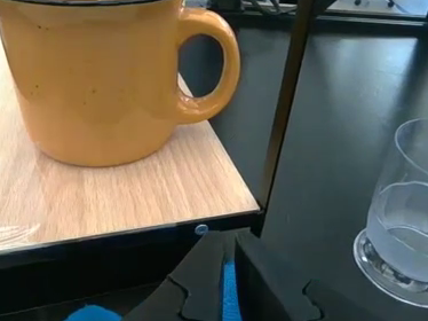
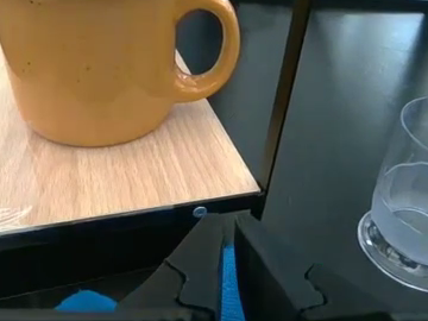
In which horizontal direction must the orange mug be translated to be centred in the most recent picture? right
